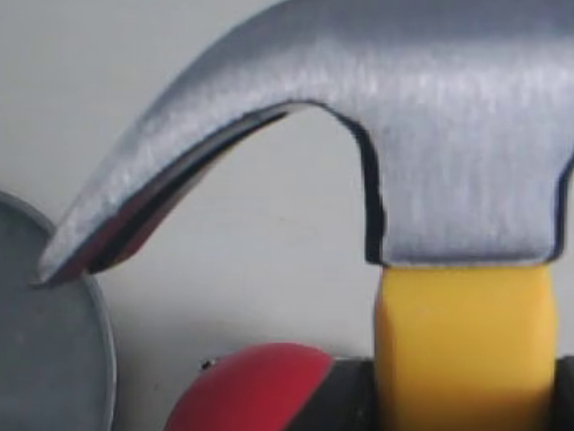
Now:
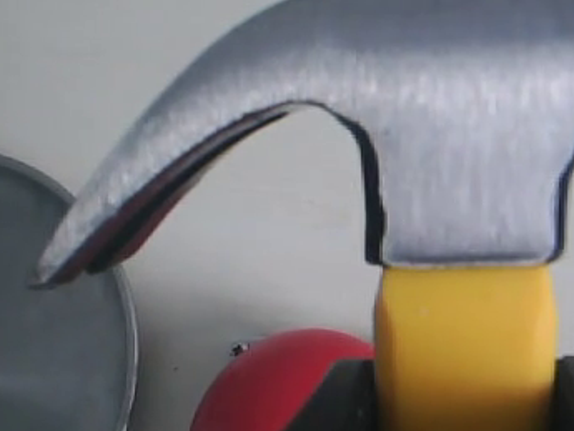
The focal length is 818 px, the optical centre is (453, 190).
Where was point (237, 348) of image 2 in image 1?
[206, 364]
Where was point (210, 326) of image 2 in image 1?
[189, 342]
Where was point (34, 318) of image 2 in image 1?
[19, 338]
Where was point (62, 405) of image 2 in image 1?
[47, 422]
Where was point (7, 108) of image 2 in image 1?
out of view
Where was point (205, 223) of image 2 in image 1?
[183, 241]
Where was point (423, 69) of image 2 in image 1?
moved
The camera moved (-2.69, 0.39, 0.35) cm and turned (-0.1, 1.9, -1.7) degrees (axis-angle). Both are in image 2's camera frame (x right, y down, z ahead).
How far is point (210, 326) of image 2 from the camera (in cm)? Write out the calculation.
Same point in image 1: (189, 342)
Lens distortion: small
With the camera's turn undone = (189, 342) rotated by (0.1, -1.9, 1.7) degrees = (154, 334)
Parallax in x = 154 - 210 = -56 px
Pixels from centre = 154 - 453 = -299 px
Depth = (focal length * move right - pixels from centre * move ahead) / parallax = (818 * (-2.69) - (-299) * 0.35) / (-56) = (-2200.42 - (-104.65)) / (-56) = -2095.77 / (-56) = 37.4 cm
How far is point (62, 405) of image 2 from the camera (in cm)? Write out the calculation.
Same point in image 1: (47, 422)
Lens distortion: small
With the camera's turn undone = (47, 422) rotated by (0.1, -1.9, 1.7) degrees = (6, 412)
Parallax in x = 6 - 62 = -56 px
Pixels from centre = 6 - 453 = -447 px
Depth = (focal length * move right - pixels from centre * move ahead) / parallax = (818 * (-2.69) - (-447) * 0.35) / (-56) = (-2200.42 - (-156.45)) / (-56) = -2043.97 / (-56) = 36.5 cm
